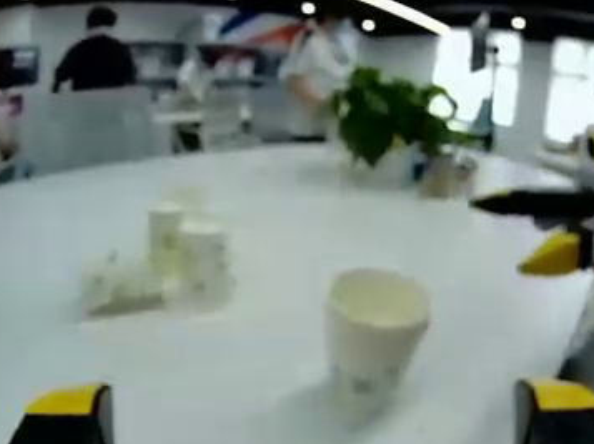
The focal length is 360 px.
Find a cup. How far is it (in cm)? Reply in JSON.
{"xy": [376, 308], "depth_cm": 24.8}
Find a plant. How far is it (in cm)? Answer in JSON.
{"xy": [380, 113], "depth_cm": 76.3}
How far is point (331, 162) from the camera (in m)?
1.14
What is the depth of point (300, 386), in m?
0.27
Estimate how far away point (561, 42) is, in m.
3.60
